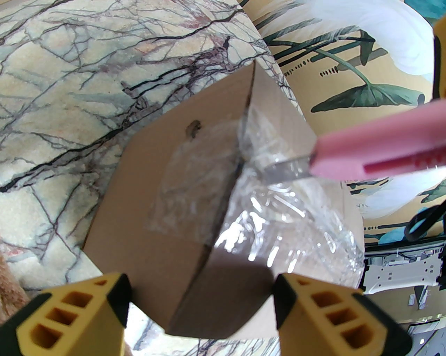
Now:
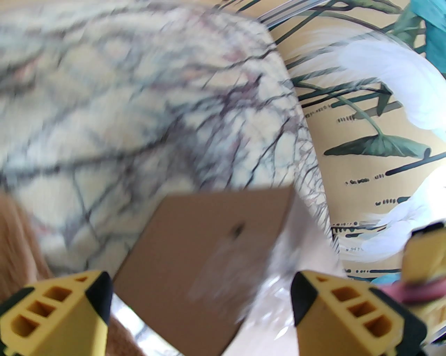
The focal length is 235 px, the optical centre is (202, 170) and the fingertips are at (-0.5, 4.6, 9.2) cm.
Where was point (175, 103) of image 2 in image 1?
[132, 82]
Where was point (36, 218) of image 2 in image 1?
[5, 240]
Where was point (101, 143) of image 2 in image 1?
[55, 145]
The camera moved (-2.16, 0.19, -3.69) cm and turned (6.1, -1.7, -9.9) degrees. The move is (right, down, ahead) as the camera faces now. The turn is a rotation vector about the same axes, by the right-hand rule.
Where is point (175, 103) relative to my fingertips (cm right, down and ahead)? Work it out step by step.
In image 1: (132, 82)
Lens distortion: too large to triangulate
Depth ≈ 30.1 cm
Right of the camera ≈ -3.6 cm
Down from the camera ≈ -9.0 cm
From the fingertips = (right, down, depth) − fingertips = (-3.6, -9.0, 30.1) − (-0.5, 4.6, 9.2) = (-3.1, -13.6, 20.9) cm
Would the fingertips close on that exact spot? no
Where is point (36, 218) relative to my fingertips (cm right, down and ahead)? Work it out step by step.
In image 1: (5, 240)
Lens distortion: too large to triangulate
Depth ≈ 17.4 cm
Right of the camera ≈ -15.8 cm
Down from the camera ≈ 4.5 cm
From the fingertips = (right, down, depth) − fingertips = (-15.8, 4.5, 17.4) − (-0.5, 4.6, 9.2) = (-15.3, -0.1, 8.2) cm
Would the fingertips close on that exact spot? no
